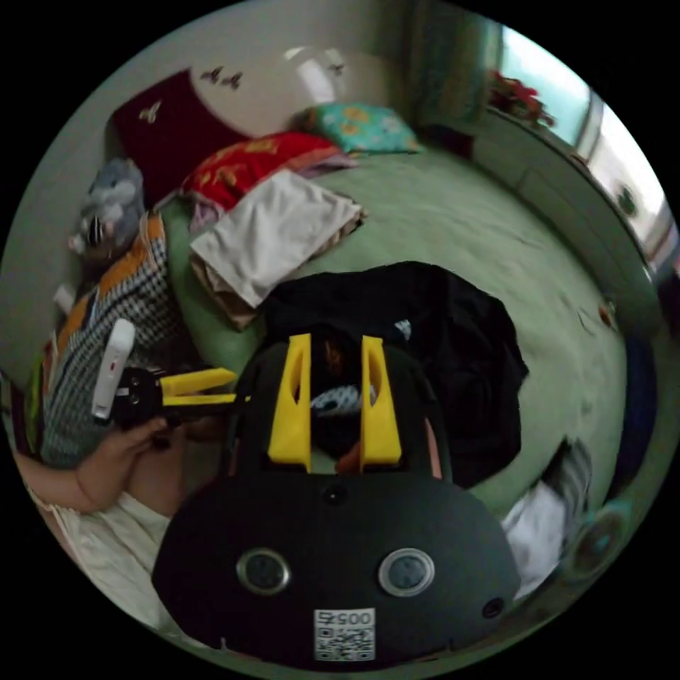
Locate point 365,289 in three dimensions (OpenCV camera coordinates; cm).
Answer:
(4.5, -11.2, 38.6)

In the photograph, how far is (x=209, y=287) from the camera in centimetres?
36.5

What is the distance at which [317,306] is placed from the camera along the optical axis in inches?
14.42

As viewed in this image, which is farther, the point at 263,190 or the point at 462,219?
the point at 462,219

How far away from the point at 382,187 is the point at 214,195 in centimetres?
57.7

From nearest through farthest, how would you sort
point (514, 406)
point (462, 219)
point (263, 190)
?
point (514, 406) < point (263, 190) < point (462, 219)

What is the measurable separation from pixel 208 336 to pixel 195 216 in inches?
17.81

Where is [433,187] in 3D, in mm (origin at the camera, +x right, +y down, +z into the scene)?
(363, -629, 595)

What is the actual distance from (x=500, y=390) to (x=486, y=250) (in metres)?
0.425

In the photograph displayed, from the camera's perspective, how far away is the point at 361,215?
41.3 centimetres

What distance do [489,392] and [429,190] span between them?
725mm

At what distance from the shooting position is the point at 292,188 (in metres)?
0.394

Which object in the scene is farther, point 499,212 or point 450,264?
point 499,212

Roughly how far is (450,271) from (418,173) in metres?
0.654

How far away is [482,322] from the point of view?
35.2 centimetres

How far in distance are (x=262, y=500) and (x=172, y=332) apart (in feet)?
2.935

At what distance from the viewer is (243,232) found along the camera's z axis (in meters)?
0.362

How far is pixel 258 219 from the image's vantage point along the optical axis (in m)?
0.366

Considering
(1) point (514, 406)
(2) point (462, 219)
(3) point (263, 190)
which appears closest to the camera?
(1) point (514, 406)

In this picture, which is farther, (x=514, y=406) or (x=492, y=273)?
(x=492, y=273)

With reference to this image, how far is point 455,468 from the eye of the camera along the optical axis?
0.272 metres

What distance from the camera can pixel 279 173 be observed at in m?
0.388

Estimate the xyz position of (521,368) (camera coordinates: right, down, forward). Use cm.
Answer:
(38.0, 4.8, 31.9)
